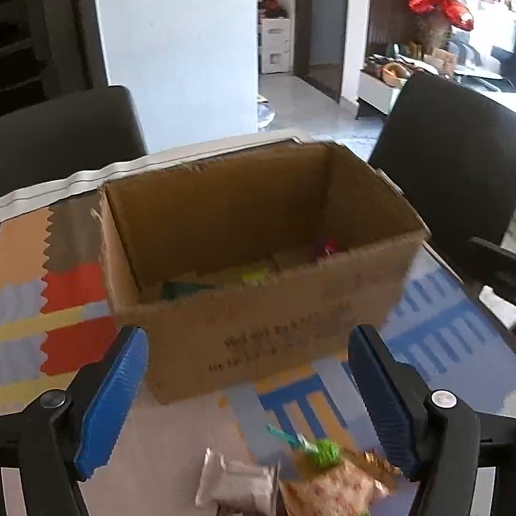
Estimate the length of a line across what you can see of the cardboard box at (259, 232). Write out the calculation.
Actual size ≈ 20.0 cm
Opposite edges: (240, 152), (292, 366)
Size in pixels = √((292 - 240)² + (366 - 152)²) = 220 px
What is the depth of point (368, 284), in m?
0.252
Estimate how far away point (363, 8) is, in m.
2.016
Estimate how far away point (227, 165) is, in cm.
31.5
